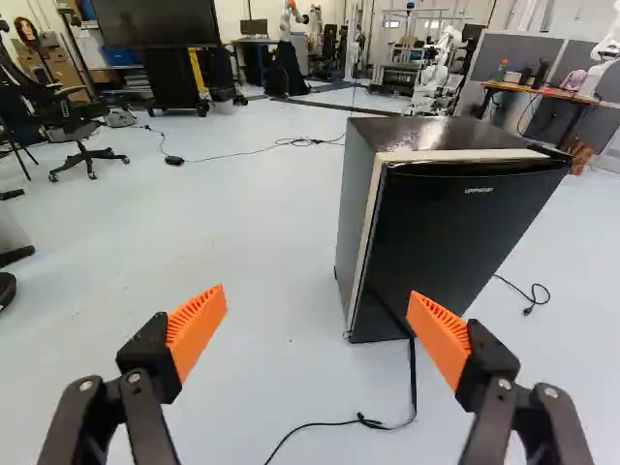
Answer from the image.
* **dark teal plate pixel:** No dark teal plate in this image
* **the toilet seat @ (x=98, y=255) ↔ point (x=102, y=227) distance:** Toilet seat not found
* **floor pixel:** (x=263, y=222)
